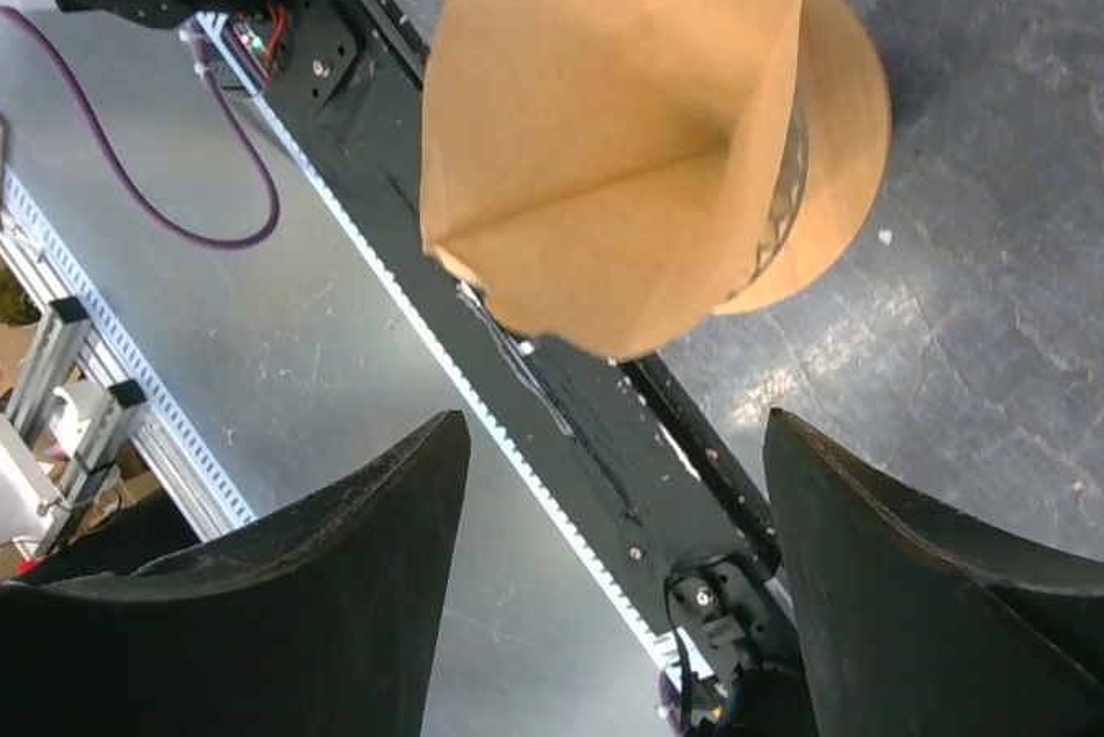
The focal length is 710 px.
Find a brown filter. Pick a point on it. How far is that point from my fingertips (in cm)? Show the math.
Where the fingertips would meet: pixel (613, 428), depth ~ 14.9 cm
Brown filter: pixel (658, 87), depth ~ 21.2 cm
Forward = object depth - fingertip depth = 21.2 - 14.9 = 6.3 cm
Right of the fingertips ~ 1.3 cm
Down from the fingertips ~ -9.5 cm
Straight-line distance = sqrt(forward**2 + right**2 + down**2) = sqrt(6.3**2 + 1.3**2 + (-9.5)**2) = 11.5 cm
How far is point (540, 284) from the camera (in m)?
0.188
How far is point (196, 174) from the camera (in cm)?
58.9
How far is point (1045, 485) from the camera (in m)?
0.360
